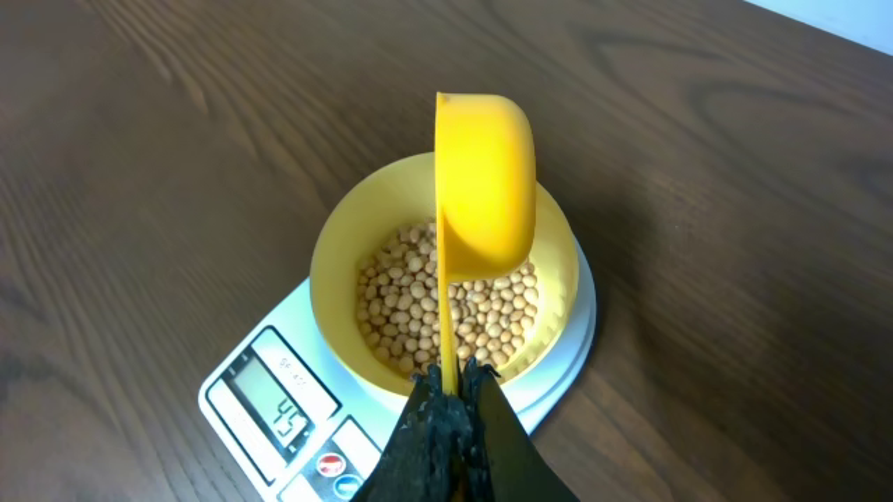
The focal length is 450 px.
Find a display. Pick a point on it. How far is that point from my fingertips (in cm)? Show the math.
Where the fingertips would meet: pixel (441, 414), depth ≈ 9.5 cm
Display: pixel (276, 410), depth ≈ 24.6 cm
Ahead = object depth - fingertip depth = 24.6 - 9.5 = 15.1 cm
Right of the fingertips ≈ -9.0 cm
Down from the fingertips ≈ 5.4 cm
Distance = √(ahead² + right² + down²) = √(15.1² + (-9.0)² + 5.4²) = 18.4 cm
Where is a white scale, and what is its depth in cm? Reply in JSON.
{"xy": [302, 426], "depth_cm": 24.0}
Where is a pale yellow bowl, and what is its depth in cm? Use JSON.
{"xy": [388, 202], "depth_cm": 23.7}
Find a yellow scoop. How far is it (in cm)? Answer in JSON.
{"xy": [484, 166], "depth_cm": 13.2}
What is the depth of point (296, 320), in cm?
26.2
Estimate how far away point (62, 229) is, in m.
0.34
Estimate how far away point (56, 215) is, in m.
0.35
